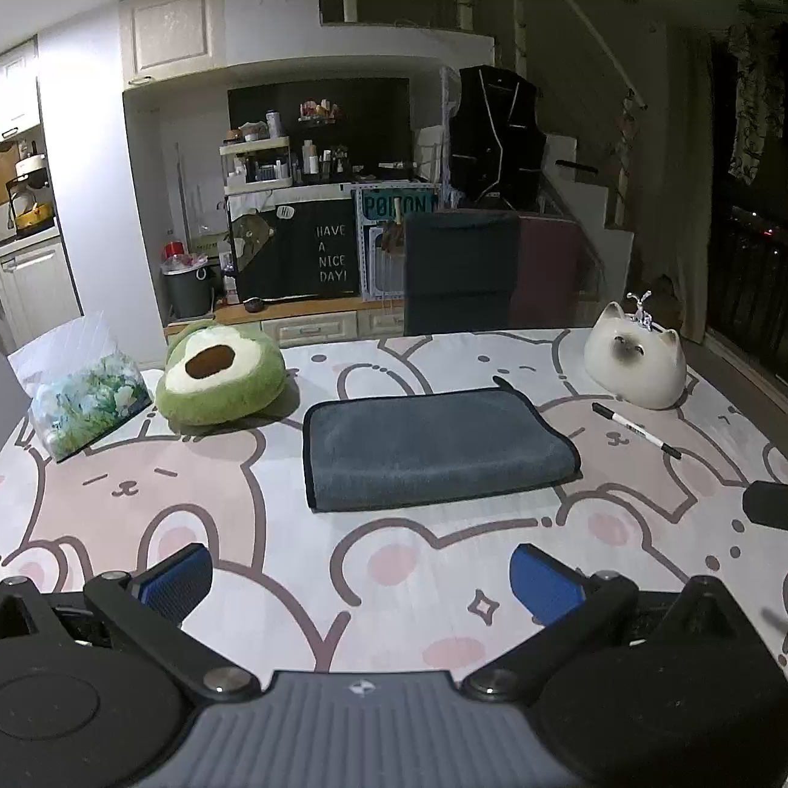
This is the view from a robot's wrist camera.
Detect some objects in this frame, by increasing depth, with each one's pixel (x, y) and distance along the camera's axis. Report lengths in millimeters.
gray cloth: [370, 453], 492 mm
green avocado plush: [214, 373], 521 mm
clear plastic bag: [80, 386], 531 mm
white cat plush: [640, 362], 542 mm
black chair: [461, 266], 1267 mm
yellow pot: [40, 213], 1604 mm
black chalkboard: [313, 251], 2047 mm
black trash can: [189, 290], 2052 mm

